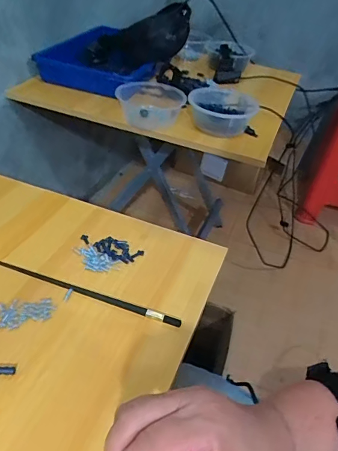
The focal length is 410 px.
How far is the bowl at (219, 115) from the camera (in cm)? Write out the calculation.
Opposite edges: (191, 110), (259, 110)
Actual size ≈ 13.6 cm
Apparent size = 259 − 191 = 68 px
Distance = focal length × actual size / apparent size = 410 × 13.6 / 68 = 82.0 cm
